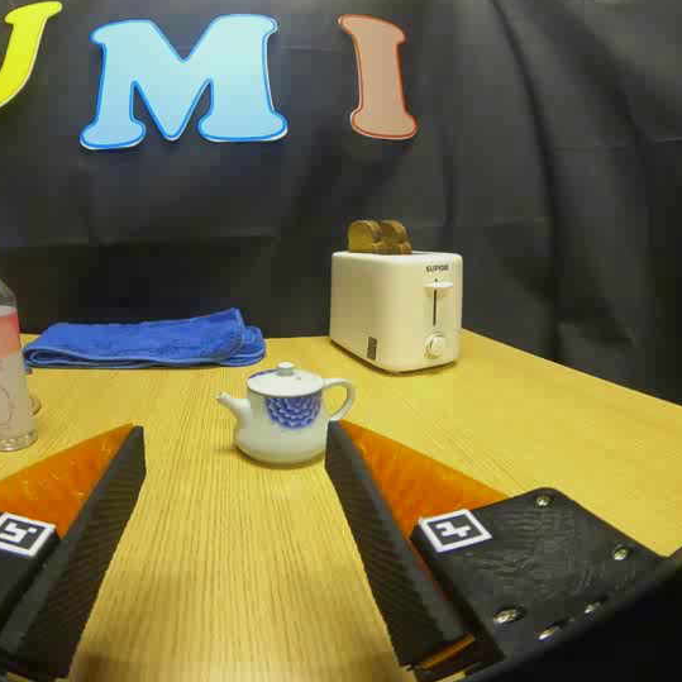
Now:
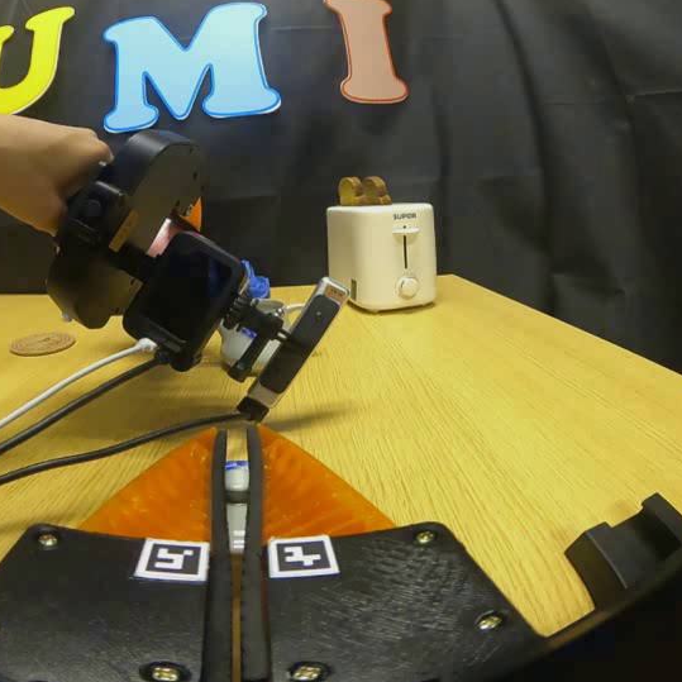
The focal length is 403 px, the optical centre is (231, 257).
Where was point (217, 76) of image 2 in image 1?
[216, 94]
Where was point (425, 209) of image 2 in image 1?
[455, 260]
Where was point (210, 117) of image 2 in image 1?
[206, 139]
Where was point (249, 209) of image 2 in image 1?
[242, 249]
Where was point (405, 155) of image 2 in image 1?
[411, 196]
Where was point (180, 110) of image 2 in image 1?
[171, 129]
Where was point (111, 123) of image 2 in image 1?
[90, 138]
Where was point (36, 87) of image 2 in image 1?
[6, 88]
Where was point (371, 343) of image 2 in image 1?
[410, 417]
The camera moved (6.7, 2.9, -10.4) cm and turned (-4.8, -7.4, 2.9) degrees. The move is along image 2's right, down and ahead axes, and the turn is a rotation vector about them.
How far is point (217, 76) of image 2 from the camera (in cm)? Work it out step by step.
Same point in image 1: (216, 94)
Lens distortion: too large to triangulate
Depth ≈ 72.7 cm
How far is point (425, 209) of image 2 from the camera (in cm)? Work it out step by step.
Same point in image 1: (455, 260)
Lens distortion: too large to triangulate
Depth ≈ 50.9 cm
